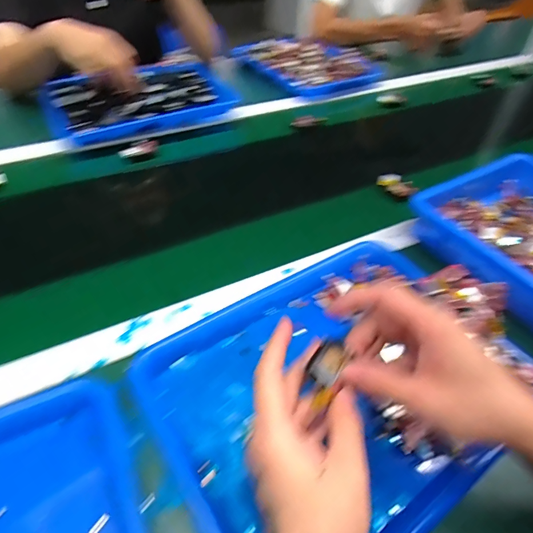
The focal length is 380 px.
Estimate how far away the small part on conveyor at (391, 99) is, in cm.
83.7
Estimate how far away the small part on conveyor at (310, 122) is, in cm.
74.8
